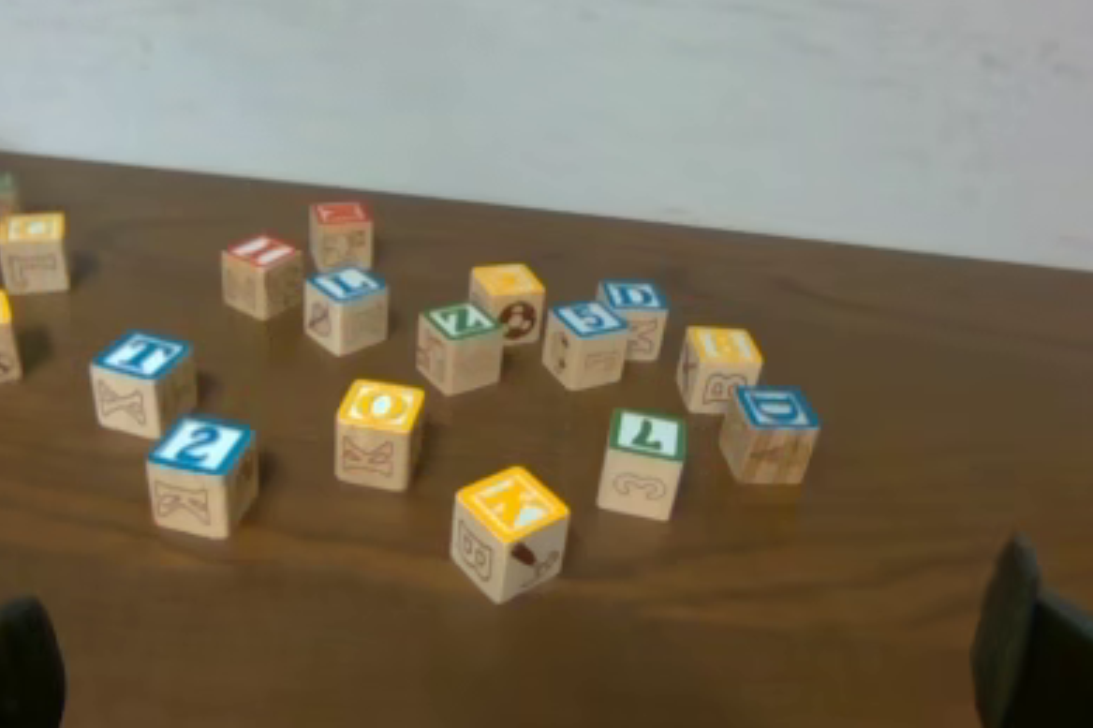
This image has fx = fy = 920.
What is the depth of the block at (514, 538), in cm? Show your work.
Physical size ≈ 4.4 cm
Endpoints: (464, 488), (551, 575)
Size in pixels = √((551 - 464)² + (575 - 488)²) = 123 px
Depth = focal length × physical size / size in pixels = 920 × 4.4 / 123 = 32.9 cm
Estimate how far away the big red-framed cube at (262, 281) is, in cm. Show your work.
Physical size ≈ 4.4 cm
Endpoints: (262, 234), (262, 319)
Size in pixels = 319 - 234 = 85 px
Depth = focal length × physical size / size in pixels = 920 × 4.4 / 85 = 47.6 cm
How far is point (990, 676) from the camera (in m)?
0.096
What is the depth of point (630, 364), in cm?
45.9
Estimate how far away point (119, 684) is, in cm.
27.7
